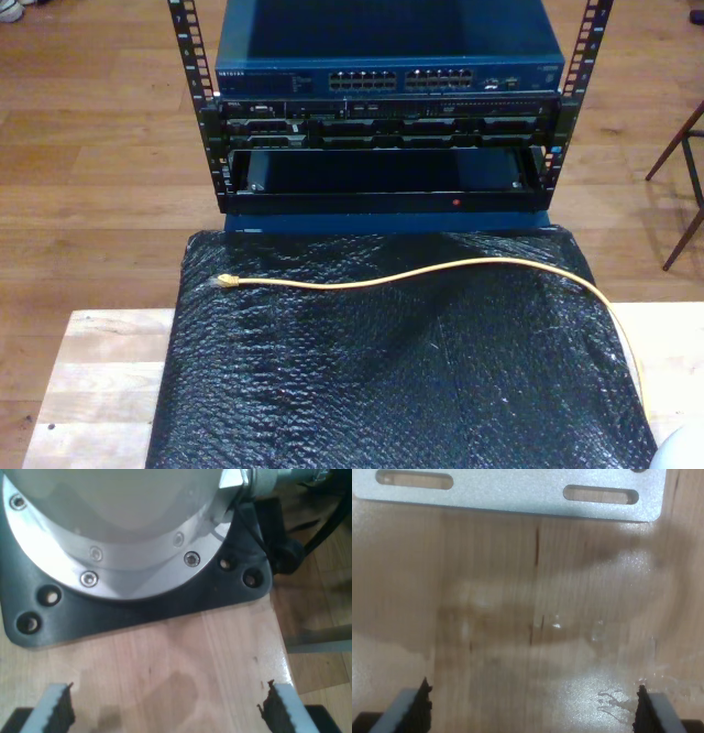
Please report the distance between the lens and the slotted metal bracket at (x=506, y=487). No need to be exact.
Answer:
Depth: 6 inches.
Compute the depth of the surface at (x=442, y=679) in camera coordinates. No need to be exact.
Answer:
Roughly 7 inches from the viewpoint.
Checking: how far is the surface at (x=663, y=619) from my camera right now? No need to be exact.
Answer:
7 inches from the camera.
